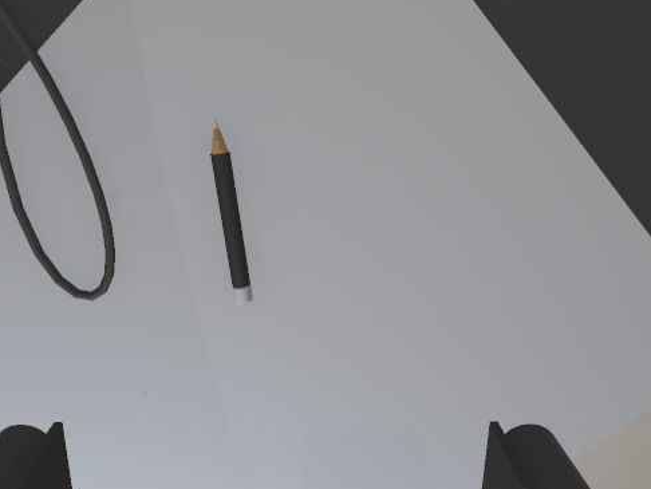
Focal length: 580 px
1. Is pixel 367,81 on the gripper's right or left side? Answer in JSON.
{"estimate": "right"}
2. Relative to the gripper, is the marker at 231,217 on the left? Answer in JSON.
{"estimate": true}
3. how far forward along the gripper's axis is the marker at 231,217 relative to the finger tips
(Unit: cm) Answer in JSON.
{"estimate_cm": 24.8}
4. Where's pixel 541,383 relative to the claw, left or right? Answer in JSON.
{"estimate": "right"}
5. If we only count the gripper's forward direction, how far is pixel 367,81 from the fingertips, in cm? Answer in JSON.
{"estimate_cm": 25.7}
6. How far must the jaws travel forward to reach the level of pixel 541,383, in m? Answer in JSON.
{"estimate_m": 0.256}
